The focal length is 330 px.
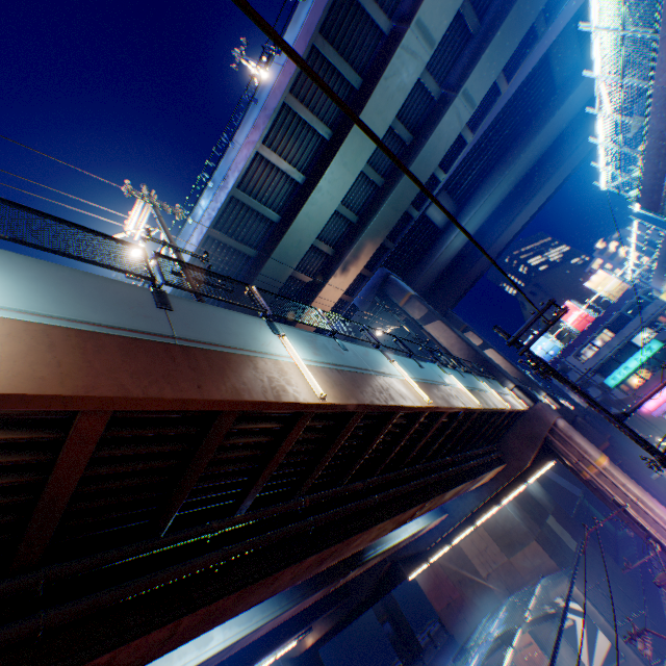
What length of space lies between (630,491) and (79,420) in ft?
81.9

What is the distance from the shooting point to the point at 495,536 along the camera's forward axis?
29.8 meters

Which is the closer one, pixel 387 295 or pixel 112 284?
pixel 112 284

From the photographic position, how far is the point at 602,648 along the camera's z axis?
23.8 meters

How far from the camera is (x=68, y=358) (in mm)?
3752

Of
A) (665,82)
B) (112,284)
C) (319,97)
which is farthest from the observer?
(319,97)

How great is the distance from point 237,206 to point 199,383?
16.7m

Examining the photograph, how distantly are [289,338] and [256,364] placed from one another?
70.1 inches

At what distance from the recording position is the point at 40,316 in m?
3.96

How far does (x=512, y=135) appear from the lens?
94.4 ft

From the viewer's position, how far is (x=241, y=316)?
7109 millimetres

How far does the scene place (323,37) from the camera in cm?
1571

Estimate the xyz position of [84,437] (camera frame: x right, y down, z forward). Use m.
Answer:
(-2.88, 1.21, 3.86)

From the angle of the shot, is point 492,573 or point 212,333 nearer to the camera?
point 212,333

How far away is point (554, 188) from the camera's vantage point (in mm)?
34781

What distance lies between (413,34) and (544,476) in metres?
79.6

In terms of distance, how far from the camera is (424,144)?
2106 centimetres

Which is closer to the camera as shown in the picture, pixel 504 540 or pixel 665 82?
pixel 665 82

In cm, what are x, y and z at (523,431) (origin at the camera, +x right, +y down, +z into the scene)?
(1210, 623, 2111)

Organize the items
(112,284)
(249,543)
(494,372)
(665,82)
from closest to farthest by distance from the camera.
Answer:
(112,284), (249,543), (665,82), (494,372)

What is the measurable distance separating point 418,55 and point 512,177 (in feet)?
56.6

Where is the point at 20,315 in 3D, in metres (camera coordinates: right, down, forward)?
(-3.57, -0.20, 3.80)

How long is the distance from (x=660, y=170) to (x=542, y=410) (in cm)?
1355
